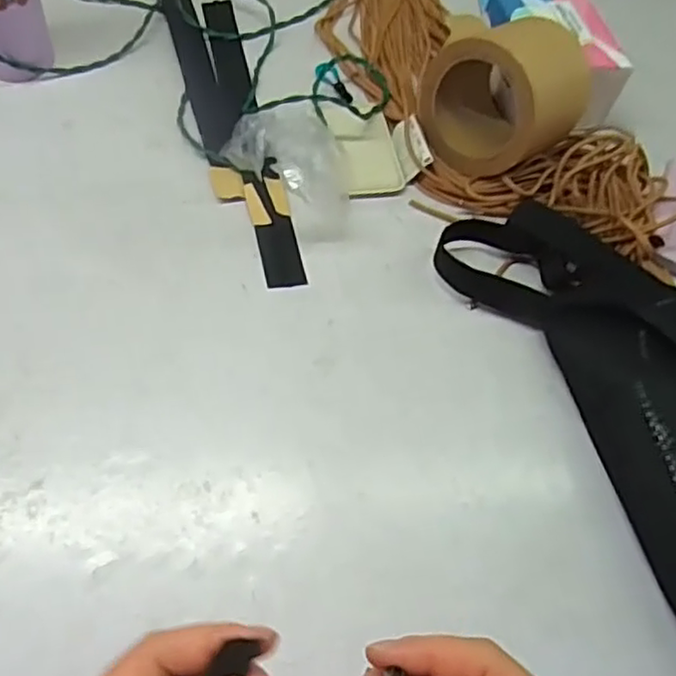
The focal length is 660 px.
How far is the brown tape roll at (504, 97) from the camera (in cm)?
52.3
